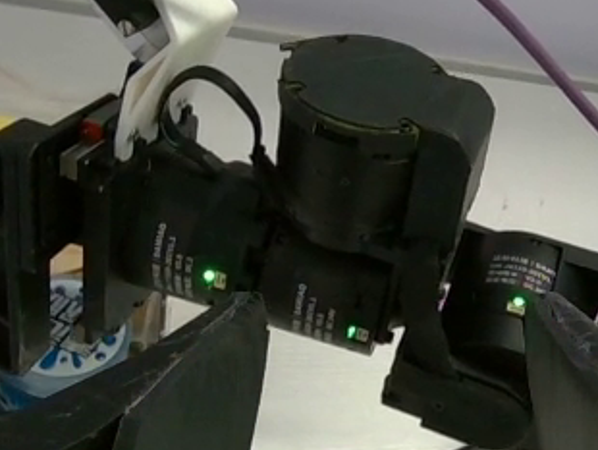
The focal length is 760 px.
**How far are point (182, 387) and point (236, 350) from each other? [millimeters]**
Somewhere around 28mm.

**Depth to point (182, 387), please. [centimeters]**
Close to 10.3cm.

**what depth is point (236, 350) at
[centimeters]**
13.1cm or so.

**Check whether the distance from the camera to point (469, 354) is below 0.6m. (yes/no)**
yes

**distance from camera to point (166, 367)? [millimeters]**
Close to 105mm.

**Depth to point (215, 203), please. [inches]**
I'd say 10.8in.

